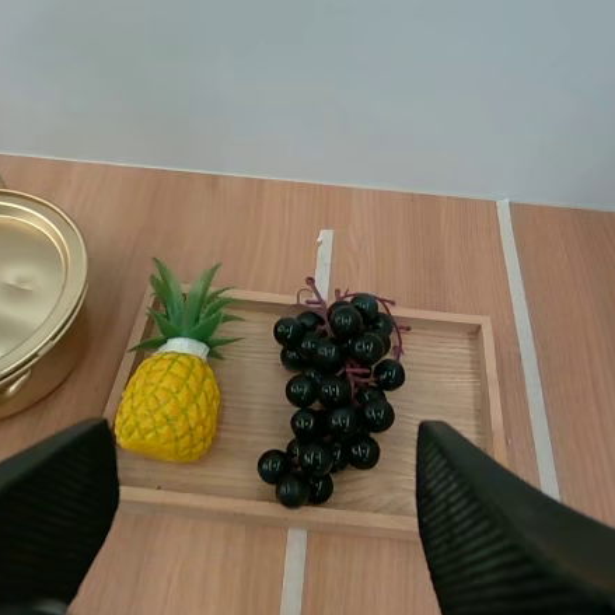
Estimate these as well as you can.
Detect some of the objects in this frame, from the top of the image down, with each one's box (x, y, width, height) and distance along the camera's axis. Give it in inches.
1. yellow toy pineapple: [115, 259, 126, 203], 12.3 in
2. wooden tray: [105, 291, 401, 247], 15.9 in

